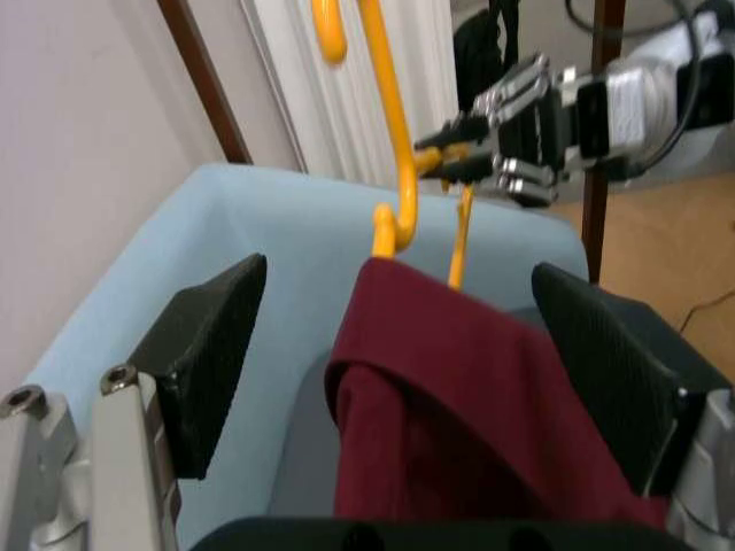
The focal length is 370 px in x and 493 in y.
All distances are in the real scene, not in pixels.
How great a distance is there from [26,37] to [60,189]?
0.171m

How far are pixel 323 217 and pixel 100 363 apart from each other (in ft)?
1.227

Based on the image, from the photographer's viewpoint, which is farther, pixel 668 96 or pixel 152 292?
pixel 152 292

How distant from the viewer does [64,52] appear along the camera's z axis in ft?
1.990

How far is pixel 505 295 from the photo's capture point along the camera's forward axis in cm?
68.6

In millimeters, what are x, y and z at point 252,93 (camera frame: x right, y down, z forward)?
(-334, -408, 1113)

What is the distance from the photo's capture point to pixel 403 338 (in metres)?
0.137

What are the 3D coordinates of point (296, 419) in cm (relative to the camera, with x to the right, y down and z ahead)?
(-13.7, 21.8, 76.0)

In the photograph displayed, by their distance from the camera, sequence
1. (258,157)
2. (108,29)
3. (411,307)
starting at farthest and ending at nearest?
(258,157) > (108,29) > (411,307)

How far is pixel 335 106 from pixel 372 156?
0.602 ft

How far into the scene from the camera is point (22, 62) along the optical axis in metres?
0.548

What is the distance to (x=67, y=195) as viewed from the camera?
584mm

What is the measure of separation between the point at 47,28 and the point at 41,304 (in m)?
0.329

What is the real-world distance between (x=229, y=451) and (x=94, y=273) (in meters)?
0.310

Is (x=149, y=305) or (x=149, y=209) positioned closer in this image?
(x=149, y=305)

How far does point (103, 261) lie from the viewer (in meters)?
0.627

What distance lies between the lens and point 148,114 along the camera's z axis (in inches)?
29.44

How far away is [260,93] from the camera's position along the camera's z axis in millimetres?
1156

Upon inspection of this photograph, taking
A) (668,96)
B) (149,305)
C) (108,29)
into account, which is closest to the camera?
(668,96)

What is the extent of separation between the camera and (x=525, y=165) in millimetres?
294

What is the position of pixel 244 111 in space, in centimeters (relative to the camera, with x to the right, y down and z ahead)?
(-34.2, -35.1, 106.3)

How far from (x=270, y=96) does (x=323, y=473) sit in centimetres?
91.3
